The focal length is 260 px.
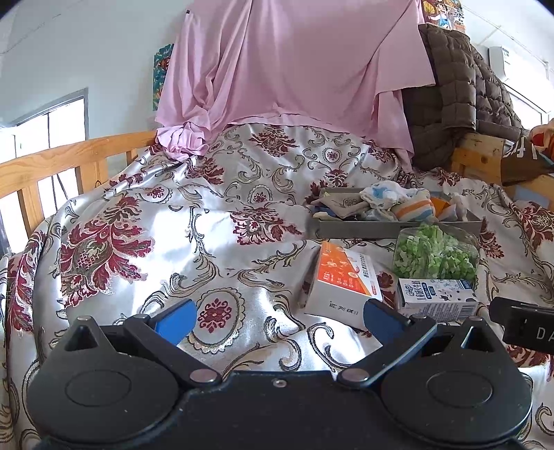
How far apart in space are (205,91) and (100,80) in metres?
0.741

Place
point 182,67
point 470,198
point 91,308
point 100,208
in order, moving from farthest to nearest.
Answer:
point 182,67, point 470,198, point 100,208, point 91,308

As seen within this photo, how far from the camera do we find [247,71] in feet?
3.363

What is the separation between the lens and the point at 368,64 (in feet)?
3.296

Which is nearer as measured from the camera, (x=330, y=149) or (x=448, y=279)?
(x=448, y=279)

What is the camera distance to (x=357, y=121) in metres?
1.086

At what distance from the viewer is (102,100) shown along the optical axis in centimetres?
108.6

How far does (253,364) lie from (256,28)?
1358 millimetres

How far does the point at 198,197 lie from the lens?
48.9 centimetres

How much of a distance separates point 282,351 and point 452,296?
234mm

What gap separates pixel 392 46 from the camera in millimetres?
826

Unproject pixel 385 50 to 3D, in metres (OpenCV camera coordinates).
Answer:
(0.471, -0.846, 0.860)

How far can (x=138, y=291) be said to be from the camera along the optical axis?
0.829 ft

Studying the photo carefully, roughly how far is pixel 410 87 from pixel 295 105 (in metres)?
0.527

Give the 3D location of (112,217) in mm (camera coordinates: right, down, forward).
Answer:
(-234, -30, 307)

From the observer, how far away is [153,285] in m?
0.277

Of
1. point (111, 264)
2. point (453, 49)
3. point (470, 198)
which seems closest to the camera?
point (111, 264)

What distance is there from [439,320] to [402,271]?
117 mm

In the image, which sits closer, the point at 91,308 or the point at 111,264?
the point at 91,308

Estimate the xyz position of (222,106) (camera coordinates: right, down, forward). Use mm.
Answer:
(-262, -597, 1038)

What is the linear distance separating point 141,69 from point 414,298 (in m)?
1.567

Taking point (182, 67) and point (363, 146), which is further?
point (182, 67)

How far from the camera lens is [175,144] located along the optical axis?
2.686 feet
